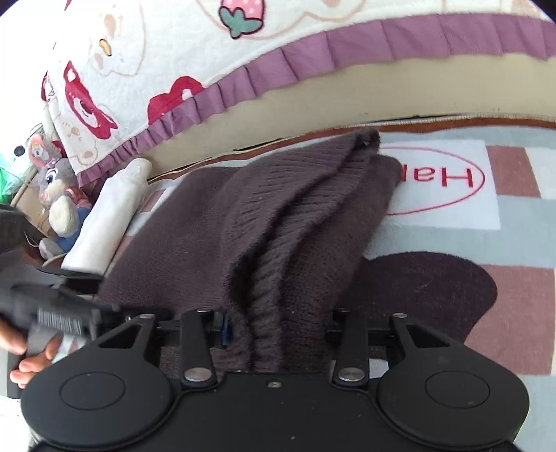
Operator: 1300 millimetres — is the stuffed bunny at (57, 202) closer than that to the camera?
Robot: Yes
Operator: Guess how far the white cloth at (104, 223) is from the lens. Roughly is fine.
Robot: 468 millimetres from the camera.
Operator: How far are the cream blanket at (167, 52) and the white cloth at (104, 223) from each other? Roughly is fine.
Robot: Around 368 millimetres, point to point.
